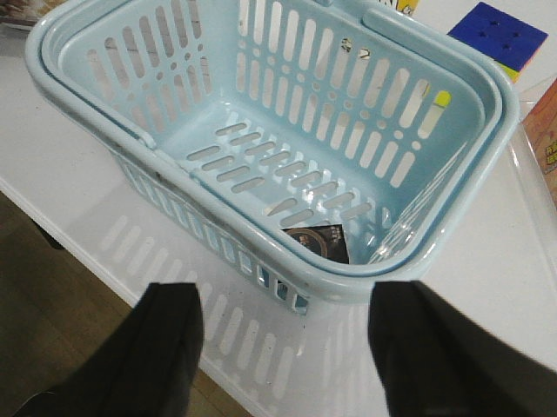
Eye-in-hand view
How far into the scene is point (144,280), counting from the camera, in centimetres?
41 centimetres
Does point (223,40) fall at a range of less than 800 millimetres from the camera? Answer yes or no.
yes
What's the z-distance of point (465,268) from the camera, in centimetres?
43 centimetres
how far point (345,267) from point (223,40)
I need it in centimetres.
32 centimetres
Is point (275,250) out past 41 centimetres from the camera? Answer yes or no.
no
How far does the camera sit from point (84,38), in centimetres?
33 centimetres
